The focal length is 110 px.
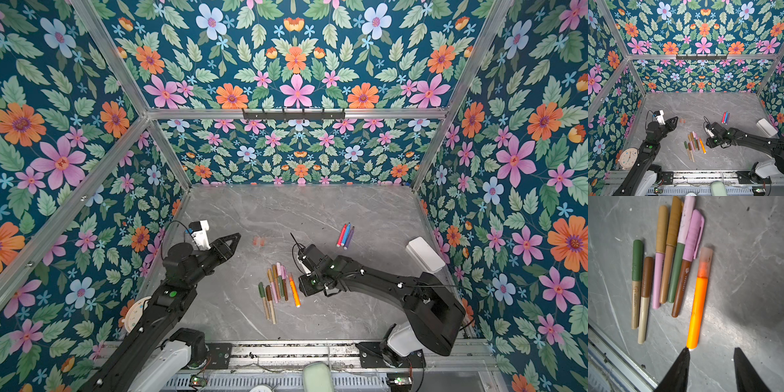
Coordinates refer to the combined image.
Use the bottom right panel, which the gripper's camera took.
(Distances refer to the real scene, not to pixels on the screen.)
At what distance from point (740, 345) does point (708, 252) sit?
12.1 cm

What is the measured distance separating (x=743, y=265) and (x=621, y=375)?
296 mm

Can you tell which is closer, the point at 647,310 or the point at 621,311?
the point at 647,310

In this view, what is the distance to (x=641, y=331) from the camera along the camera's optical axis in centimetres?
20.6

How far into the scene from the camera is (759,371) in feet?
0.42

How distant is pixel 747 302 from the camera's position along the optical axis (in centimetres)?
12.4

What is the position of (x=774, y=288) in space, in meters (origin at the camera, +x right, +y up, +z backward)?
(0.102, 0.006, -0.107)

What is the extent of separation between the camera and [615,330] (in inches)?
9.94

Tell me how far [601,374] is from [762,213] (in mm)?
391

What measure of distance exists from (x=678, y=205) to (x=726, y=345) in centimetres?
18.4

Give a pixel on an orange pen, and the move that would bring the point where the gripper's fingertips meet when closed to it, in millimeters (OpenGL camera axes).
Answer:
(698, 306), offset (-3, 33, -51)

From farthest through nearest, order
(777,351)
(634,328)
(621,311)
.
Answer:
(621,311) → (634,328) → (777,351)

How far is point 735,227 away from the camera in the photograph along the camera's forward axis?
0.12 m

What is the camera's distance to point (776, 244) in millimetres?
102

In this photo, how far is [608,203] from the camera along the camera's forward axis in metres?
0.22

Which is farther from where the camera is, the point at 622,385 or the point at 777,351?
the point at 622,385

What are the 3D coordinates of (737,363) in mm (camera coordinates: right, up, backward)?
(39, -50, -79)

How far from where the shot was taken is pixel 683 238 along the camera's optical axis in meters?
0.14

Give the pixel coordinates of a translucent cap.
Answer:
[706, 262]
